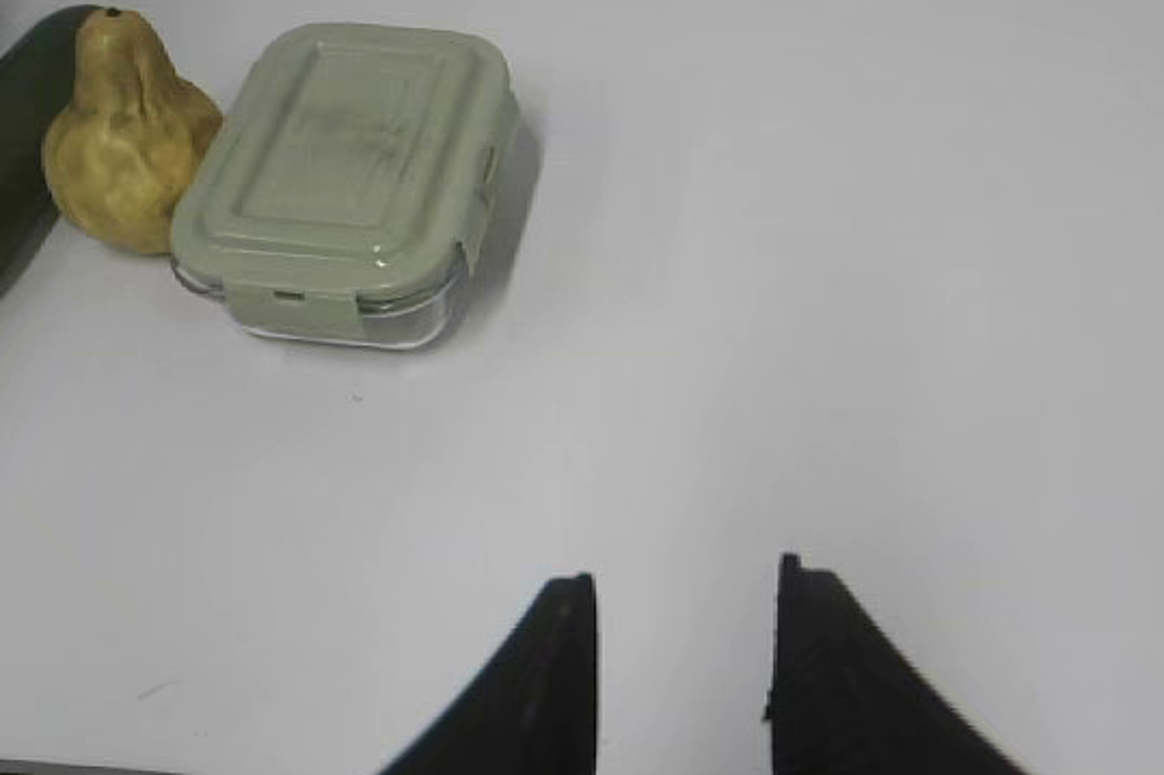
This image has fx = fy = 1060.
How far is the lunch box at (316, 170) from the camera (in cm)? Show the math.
Physical size: about 10.5 cm
Opposite edges: (214, 139), (488, 222)
Apparent size = sqrt((488 - 214)^2 + (222 - 139)^2) = 286 px
Depth = focal length * physical size / apparent size = 1060 * 10.5 / 286 = 38.9 cm
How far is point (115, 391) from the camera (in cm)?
40.0
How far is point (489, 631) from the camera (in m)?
0.350
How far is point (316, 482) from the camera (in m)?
0.380
